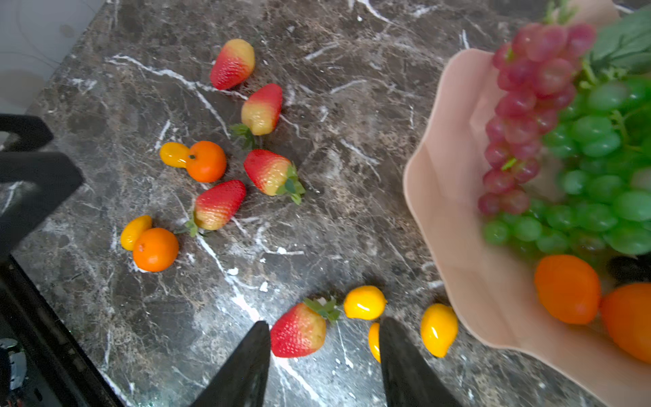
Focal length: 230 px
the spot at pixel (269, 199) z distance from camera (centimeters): 25.4
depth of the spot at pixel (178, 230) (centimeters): 26.7
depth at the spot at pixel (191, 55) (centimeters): 30.1
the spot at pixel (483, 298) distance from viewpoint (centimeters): 16.7
